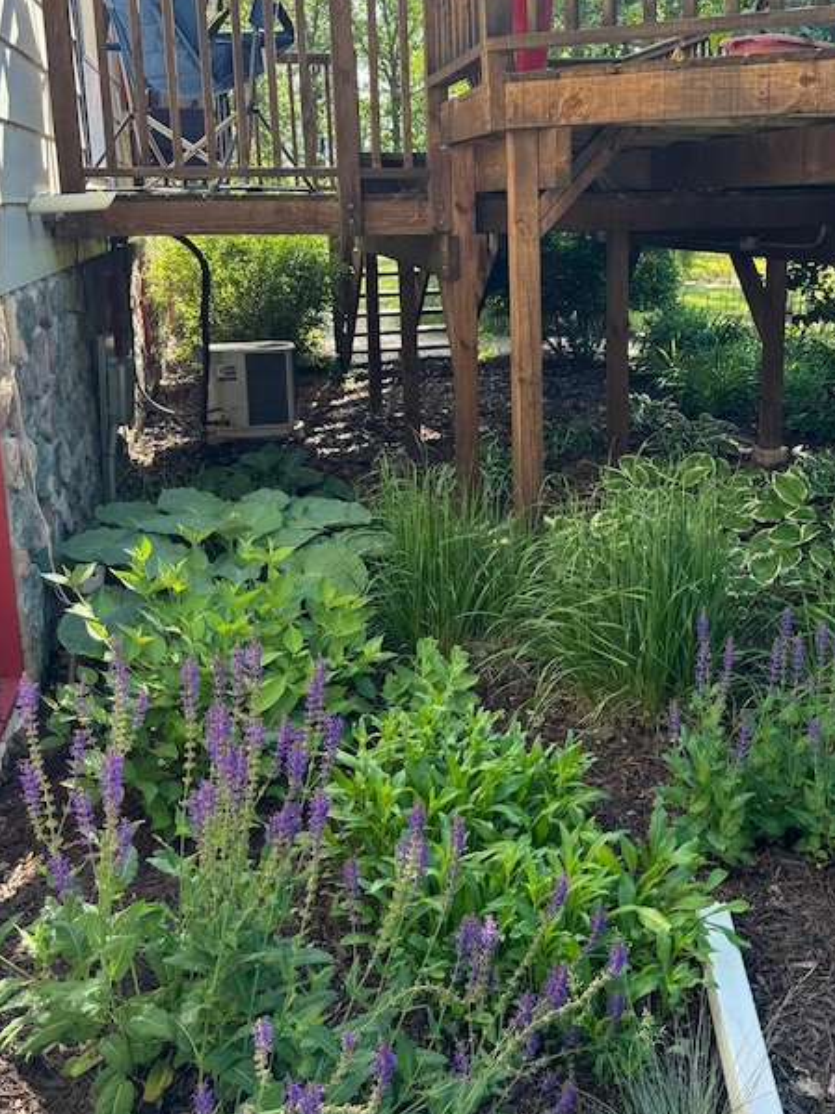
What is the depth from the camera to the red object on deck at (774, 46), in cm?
384.7
